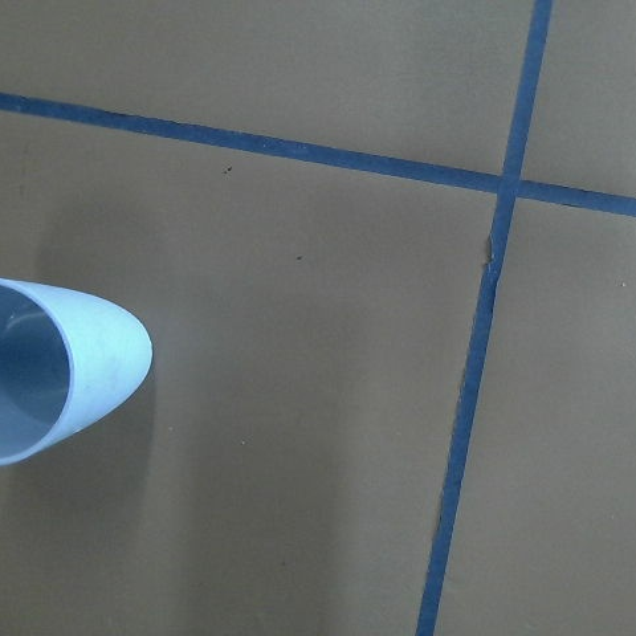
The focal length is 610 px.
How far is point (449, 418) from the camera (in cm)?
35.0
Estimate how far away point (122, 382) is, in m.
0.304
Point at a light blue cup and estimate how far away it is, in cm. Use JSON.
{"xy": [49, 357], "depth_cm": 33.2}
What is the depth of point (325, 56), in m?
0.347
